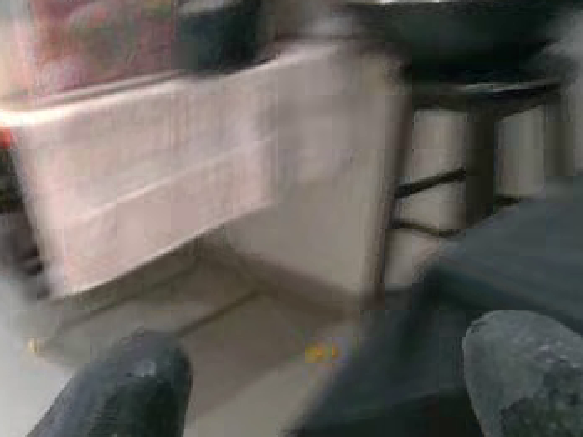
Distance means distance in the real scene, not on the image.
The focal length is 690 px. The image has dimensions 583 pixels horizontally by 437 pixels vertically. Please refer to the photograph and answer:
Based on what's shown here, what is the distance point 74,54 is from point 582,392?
895mm

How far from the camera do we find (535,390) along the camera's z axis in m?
0.078

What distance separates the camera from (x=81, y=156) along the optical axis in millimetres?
876

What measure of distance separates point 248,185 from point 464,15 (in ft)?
1.312

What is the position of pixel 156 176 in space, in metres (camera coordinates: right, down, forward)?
(-0.186, -0.056, 0.959)

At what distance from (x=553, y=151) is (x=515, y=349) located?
1.041 meters

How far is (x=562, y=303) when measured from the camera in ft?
1.178

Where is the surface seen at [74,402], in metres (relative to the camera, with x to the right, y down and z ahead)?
(-0.025, 0.021, 0.078)

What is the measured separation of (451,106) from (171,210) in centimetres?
42.0

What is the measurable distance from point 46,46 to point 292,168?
0.434 meters

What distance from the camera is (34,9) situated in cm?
84.0

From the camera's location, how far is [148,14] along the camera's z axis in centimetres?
93.2

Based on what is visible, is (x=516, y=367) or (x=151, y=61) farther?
(x=151, y=61)

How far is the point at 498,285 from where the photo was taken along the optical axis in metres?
0.386

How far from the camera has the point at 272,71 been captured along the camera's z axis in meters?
1.061

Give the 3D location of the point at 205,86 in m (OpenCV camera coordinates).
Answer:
(-0.120, -0.183, 0.979)

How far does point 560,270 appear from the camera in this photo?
37.3cm

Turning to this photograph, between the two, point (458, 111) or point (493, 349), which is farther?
point (458, 111)

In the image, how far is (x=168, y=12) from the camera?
0.948 metres

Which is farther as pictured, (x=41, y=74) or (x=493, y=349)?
(x=41, y=74)

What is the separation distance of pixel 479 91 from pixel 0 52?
618 millimetres
